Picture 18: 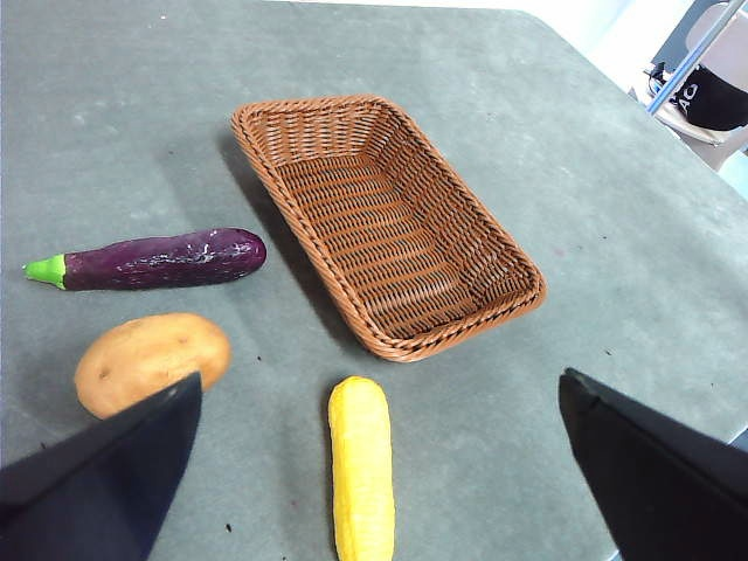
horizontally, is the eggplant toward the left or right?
left

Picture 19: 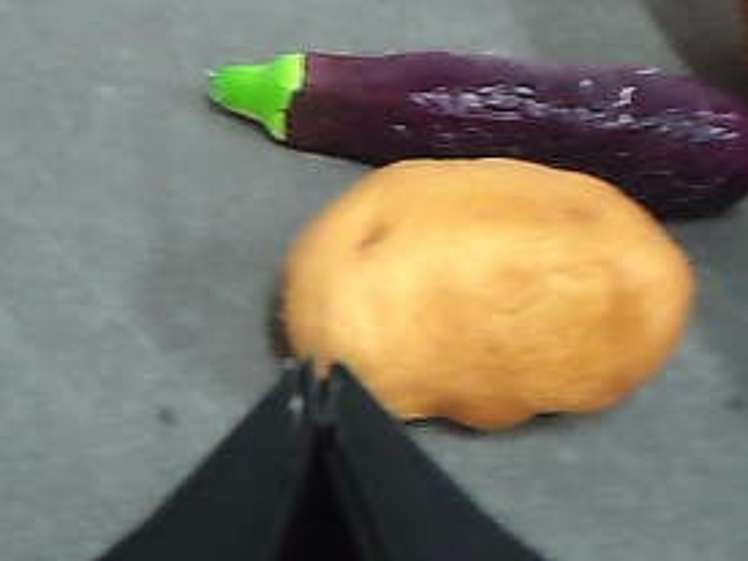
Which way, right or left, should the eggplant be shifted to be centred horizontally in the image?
left

